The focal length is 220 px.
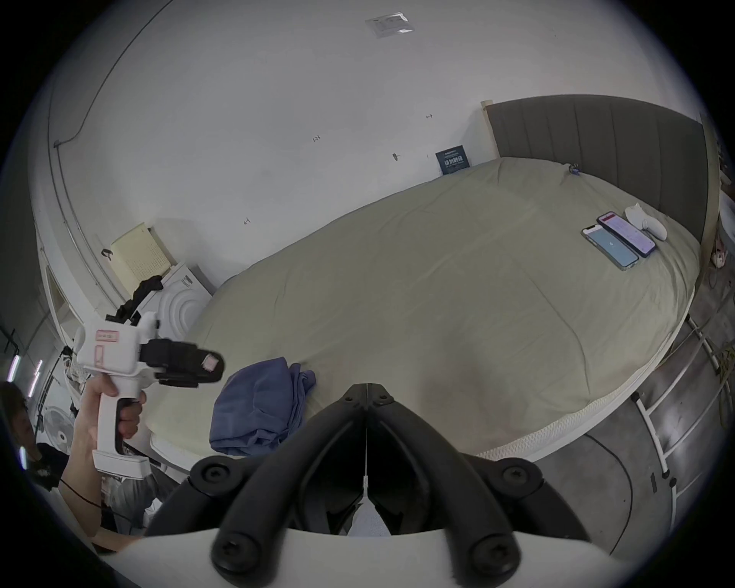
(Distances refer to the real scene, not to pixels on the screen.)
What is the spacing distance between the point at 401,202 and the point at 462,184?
0.898ft

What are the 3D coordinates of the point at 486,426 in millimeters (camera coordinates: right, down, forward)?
(139, 155, 199)

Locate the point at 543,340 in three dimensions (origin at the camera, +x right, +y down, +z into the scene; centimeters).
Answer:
(24.5, 6.5, 23.3)

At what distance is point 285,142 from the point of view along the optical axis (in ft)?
3.140

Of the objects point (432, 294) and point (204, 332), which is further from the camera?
point (204, 332)

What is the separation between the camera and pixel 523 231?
40.2 cm

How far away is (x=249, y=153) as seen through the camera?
967 mm

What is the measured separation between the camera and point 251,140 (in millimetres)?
923

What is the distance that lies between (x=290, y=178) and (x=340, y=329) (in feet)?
3.462

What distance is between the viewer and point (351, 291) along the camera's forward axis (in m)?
0.525

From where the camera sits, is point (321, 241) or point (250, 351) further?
point (321, 241)

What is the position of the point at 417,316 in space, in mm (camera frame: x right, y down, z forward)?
(88, 40, 378)

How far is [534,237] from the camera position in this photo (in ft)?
1.223

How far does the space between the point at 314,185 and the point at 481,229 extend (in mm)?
986

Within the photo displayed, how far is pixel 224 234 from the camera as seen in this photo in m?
1.255

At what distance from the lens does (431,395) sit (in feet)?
0.862

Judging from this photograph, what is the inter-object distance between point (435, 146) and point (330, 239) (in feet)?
2.648

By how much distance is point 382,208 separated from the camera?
3.096 feet

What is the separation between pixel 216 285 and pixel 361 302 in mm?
1591

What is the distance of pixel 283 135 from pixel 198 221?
848mm

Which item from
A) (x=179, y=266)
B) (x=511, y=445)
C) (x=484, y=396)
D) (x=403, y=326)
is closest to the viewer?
(x=511, y=445)

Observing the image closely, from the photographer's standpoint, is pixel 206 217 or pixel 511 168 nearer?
pixel 511 168

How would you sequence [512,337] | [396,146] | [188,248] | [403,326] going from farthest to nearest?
1. [188,248]
2. [396,146]
3. [403,326]
4. [512,337]
